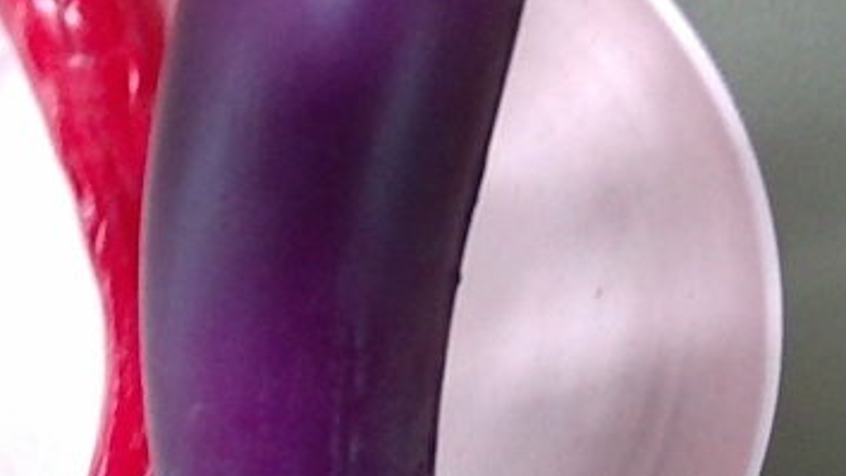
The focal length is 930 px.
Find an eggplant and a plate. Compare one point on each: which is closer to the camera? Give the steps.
Eggplant: pixel (323, 218), depth: about 8.2 cm
Plate: pixel (646, 359), depth: about 17.7 cm
Depths: 8.2 < 17.7
Answer: eggplant
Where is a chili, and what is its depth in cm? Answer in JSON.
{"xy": [87, 149], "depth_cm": 17.5}
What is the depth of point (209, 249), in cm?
8.7
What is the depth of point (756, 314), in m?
0.16
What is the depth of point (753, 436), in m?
0.17
